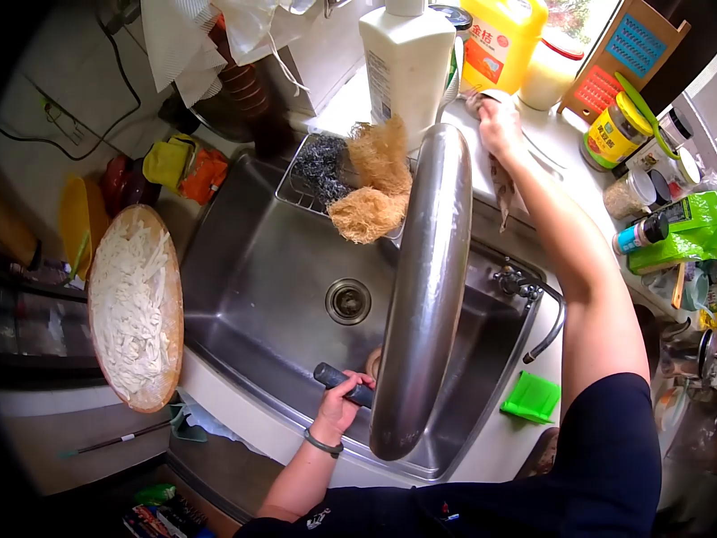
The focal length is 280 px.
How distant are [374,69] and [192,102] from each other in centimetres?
23.2

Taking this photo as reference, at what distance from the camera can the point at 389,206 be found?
0.293m

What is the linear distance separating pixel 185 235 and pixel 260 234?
0.767 feet

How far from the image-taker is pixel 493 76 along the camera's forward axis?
1.073ft

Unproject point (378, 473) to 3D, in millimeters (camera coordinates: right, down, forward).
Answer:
(23, 365, 394)

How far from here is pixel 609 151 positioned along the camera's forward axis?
272 millimetres

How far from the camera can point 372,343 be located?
64.6 centimetres

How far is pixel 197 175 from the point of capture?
48.2 cm

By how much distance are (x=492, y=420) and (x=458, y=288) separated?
16.75 inches

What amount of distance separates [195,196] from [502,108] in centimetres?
58.1

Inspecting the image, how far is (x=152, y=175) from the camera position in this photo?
495 mm

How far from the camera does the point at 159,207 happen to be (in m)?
0.518

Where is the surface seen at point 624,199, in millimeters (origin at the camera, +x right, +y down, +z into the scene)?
(408, -107, 266)

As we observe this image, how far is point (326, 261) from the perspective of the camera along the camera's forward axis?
690mm

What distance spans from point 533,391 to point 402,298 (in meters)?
0.431

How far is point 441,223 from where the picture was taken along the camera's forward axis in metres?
0.090

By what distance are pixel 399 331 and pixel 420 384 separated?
22mm

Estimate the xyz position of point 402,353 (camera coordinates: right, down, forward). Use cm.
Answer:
(1.4, 2.8, 8.8)
